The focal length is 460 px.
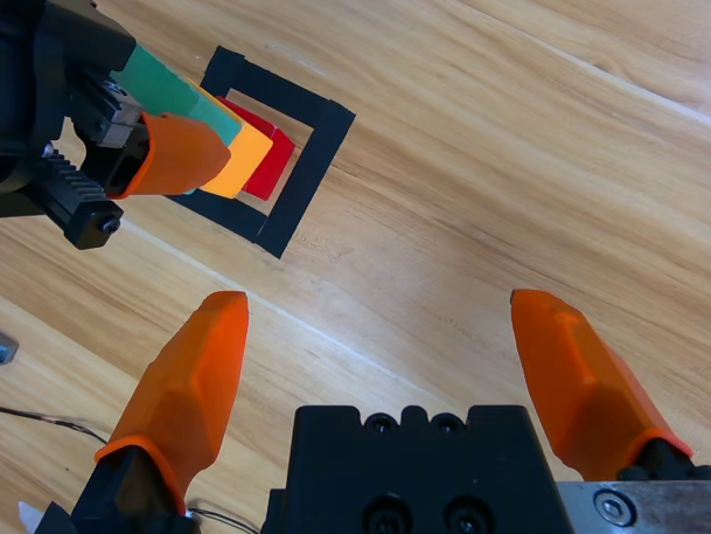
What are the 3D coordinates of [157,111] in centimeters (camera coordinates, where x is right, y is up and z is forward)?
(-7.7, 6.0, 17.8)

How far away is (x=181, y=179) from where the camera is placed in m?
0.164

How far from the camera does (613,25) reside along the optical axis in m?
0.266

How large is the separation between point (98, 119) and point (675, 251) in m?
0.291

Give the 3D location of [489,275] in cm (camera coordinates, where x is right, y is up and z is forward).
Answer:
(8.1, -0.5, 27.5)

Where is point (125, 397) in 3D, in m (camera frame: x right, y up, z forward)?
(-0.156, -0.089, 0.308)

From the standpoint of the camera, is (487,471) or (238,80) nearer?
(487,471)

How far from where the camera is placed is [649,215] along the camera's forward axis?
263 mm

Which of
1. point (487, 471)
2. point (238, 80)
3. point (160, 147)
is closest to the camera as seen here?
point (487, 471)

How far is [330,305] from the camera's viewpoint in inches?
11.37

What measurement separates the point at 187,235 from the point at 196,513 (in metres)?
0.186

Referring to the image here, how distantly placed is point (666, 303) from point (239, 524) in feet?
0.984

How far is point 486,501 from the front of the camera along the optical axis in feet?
0.210

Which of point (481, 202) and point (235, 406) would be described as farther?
point (235, 406)

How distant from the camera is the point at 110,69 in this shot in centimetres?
13.2

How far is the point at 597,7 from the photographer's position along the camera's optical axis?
0.267m

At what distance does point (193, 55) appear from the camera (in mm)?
302

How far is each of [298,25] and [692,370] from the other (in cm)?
31.7

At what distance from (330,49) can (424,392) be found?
0.221m

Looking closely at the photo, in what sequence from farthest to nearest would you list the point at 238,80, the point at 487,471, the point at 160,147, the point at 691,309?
the point at 238,80 → the point at 691,309 → the point at 160,147 → the point at 487,471

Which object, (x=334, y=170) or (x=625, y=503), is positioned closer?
(x=625, y=503)

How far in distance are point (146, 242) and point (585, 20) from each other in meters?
0.305

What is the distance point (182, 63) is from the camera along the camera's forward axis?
303mm
